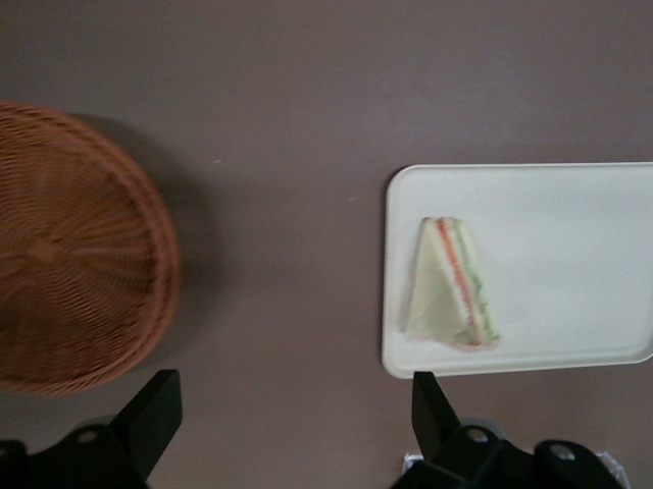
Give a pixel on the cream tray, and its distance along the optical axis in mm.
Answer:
(571,256), 486 mm

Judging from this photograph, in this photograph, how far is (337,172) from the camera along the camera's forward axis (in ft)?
1.425

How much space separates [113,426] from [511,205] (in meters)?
0.455

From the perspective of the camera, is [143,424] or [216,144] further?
[216,144]

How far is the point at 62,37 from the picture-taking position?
1.235 feet

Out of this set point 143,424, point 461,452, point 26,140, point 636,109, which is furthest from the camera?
point 636,109

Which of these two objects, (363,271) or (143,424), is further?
(363,271)

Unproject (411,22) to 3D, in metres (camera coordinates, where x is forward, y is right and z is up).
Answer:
(0.401, 0.084, 0.232)

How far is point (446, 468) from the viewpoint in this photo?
0.087 metres

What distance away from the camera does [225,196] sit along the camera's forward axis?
43.0 centimetres

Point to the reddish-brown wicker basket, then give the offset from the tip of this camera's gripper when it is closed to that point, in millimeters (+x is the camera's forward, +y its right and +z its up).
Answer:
[71,265], offset (258, -264, 36)

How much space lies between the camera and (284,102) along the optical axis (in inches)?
16.15

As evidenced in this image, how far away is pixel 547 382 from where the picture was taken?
0.534 m

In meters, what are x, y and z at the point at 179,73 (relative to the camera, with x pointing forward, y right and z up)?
(0.394, -0.150, 0.176)

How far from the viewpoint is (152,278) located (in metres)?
0.430

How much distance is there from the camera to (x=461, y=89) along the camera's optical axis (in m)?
0.423

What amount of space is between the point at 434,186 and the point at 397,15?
18.0 cm

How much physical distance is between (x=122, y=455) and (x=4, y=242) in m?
0.430

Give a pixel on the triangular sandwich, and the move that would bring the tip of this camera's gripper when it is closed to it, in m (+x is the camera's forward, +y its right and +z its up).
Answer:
(451,286), offset (0.294, 0.153, 0.010)

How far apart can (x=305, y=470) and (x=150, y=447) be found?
18.86 inches
